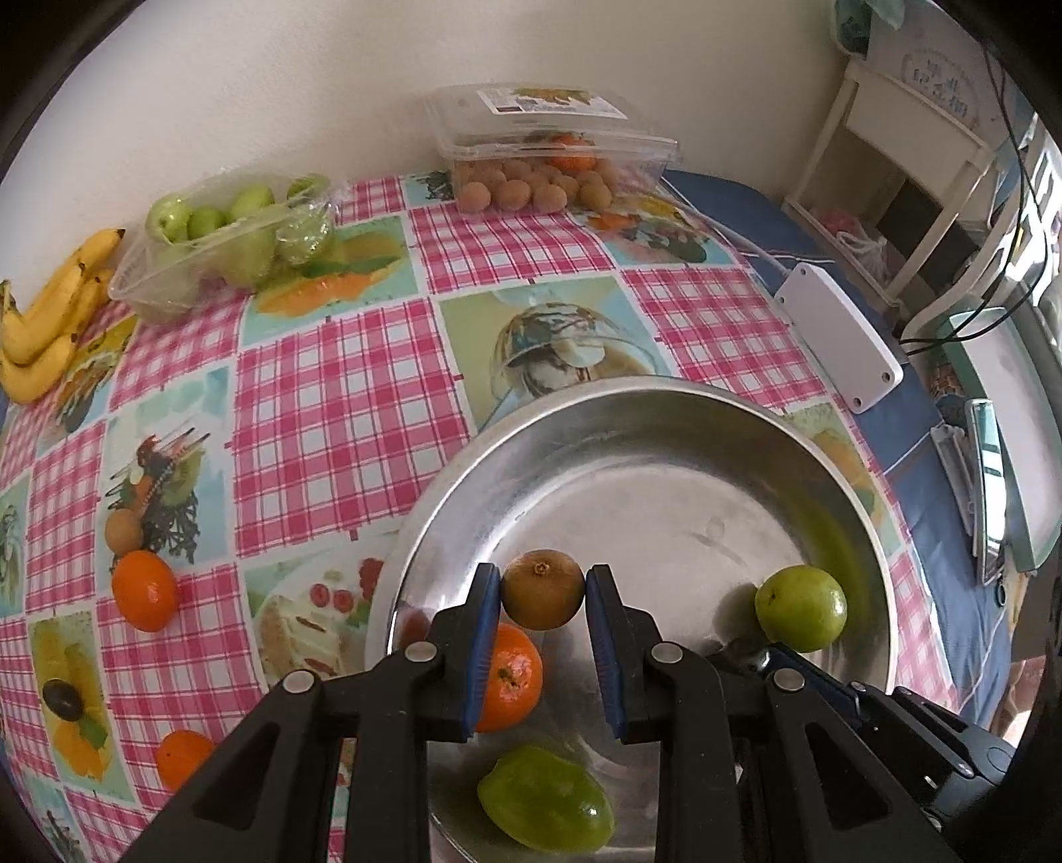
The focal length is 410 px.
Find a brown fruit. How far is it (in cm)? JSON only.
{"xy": [543, 585], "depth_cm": 11.5}
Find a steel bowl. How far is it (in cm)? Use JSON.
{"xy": [676, 483], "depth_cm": 18.5}
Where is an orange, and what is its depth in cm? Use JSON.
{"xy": [514, 681], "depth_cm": 11.4}
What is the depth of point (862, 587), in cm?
15.1
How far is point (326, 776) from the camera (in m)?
0.053
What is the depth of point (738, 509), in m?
0.183
